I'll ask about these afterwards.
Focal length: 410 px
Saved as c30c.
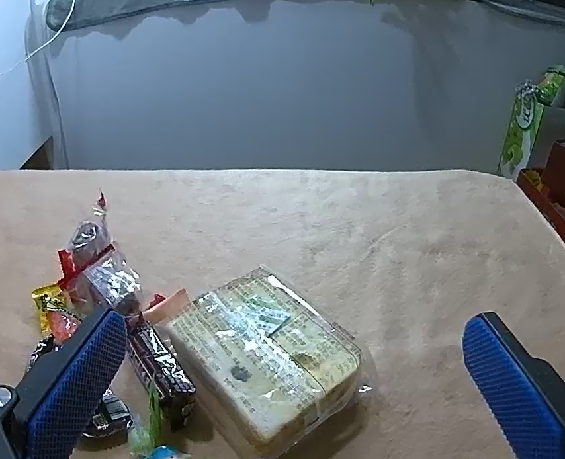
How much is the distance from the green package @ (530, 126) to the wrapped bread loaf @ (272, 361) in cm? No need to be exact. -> 85 centimeters
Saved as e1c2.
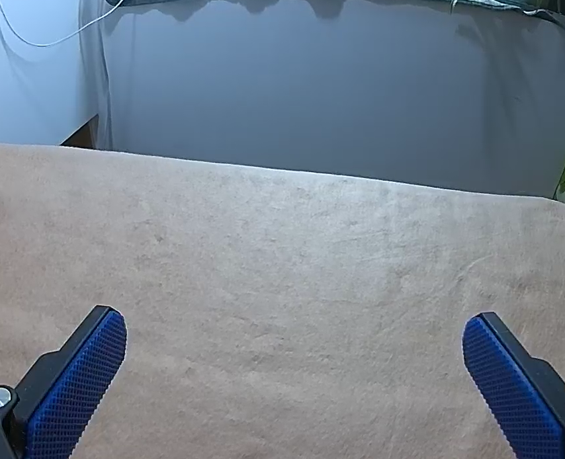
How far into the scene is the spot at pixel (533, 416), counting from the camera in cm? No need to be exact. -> 6 centimeters
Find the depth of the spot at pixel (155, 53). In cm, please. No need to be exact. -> 75 centimeters
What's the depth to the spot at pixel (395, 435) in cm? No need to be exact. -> 20 centimeters
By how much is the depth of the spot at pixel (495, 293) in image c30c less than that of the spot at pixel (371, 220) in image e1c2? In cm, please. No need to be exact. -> 6 centimeters
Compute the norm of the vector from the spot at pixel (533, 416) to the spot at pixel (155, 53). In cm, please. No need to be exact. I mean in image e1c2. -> 85 centimeters
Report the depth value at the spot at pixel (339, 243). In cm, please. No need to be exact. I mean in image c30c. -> 36 centimeters
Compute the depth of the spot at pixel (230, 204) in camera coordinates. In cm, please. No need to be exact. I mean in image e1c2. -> 37 centimeters
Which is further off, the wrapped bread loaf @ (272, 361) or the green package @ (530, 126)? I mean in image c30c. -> The green package
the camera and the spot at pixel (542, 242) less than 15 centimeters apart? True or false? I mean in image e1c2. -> False
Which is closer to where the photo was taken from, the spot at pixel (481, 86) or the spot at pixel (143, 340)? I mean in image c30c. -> The spot at pixel (143, 340)
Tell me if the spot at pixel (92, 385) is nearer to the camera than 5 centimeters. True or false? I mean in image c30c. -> False
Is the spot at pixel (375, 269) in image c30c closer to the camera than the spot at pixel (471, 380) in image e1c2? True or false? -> False
